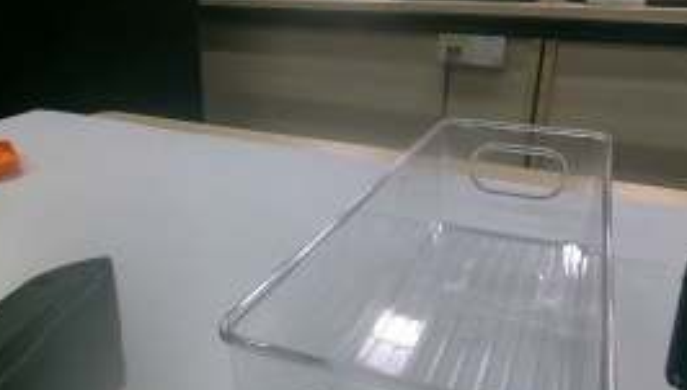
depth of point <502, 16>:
112 cm
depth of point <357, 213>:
23 cm
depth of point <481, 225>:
38 cm
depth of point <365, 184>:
46 cm
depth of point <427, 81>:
159 cm
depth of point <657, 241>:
36 cm
